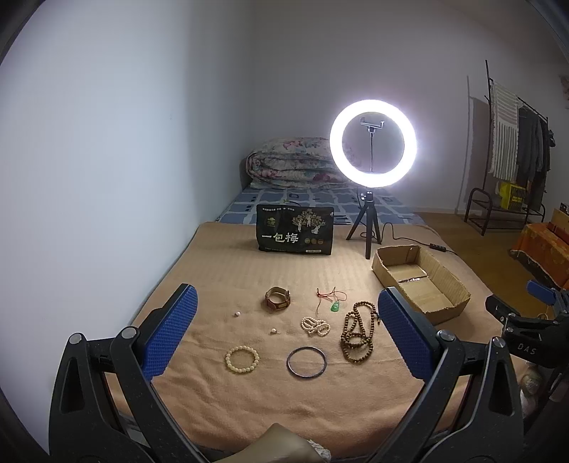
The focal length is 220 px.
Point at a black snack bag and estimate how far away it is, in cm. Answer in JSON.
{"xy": [289, 229], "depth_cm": 66.0}
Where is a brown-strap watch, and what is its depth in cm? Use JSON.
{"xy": [277, 306], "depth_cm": 45.2}
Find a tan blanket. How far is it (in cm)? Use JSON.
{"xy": [319, 410], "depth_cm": 24.2}
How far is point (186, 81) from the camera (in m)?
0.59
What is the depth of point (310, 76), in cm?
147.0
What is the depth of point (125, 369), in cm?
4.6
